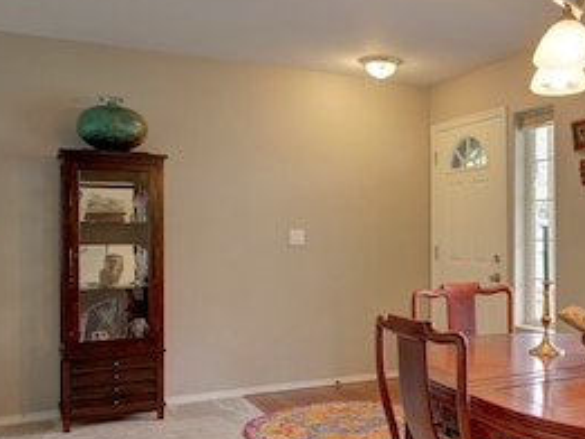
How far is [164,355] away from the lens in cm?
475

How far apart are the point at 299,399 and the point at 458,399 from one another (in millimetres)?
3367

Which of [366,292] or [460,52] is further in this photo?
[366,292]

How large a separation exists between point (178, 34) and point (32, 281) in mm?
1826

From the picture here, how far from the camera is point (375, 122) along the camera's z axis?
5.54 m

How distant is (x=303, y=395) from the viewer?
197 inches

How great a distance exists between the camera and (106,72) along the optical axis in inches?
194

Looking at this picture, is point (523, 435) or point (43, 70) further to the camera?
point (43, 70)

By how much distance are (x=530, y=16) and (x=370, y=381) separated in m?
3.00

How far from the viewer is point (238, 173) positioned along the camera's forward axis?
5.17 m

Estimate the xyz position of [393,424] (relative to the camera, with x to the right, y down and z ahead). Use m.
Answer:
(0.32, 0.64, 2.05)

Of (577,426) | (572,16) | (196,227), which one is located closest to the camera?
(577,426)

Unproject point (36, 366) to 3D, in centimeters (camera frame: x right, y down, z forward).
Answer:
(-158, 96, 471)

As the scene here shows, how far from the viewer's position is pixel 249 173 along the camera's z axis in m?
5.20

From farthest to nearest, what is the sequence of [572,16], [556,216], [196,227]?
[196,227] → [556,216] → [572,16]

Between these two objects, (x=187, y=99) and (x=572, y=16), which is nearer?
(x=572, y=16)

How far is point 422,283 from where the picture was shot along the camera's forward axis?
563 cm

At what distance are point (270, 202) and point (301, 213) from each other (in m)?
0.26

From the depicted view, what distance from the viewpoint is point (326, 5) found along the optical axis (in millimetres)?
3842

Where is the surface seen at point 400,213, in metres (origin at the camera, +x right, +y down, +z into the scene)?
(0.92, -0.04, 5.60)

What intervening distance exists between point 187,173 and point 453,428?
11.5 ft

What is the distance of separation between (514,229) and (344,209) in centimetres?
142

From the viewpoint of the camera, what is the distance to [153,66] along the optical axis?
5.02 meters
